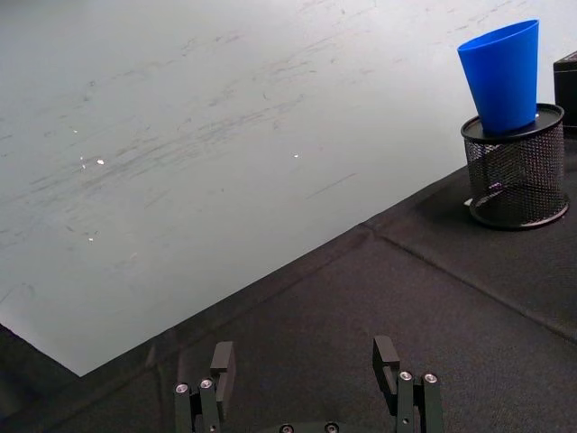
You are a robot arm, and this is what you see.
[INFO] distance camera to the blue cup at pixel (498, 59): 29.4 cm
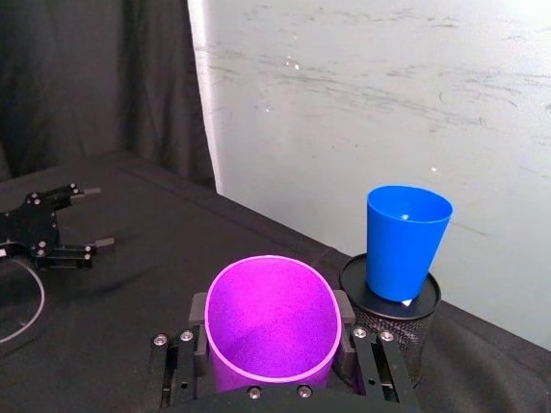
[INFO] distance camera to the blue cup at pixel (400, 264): 29.0 cm
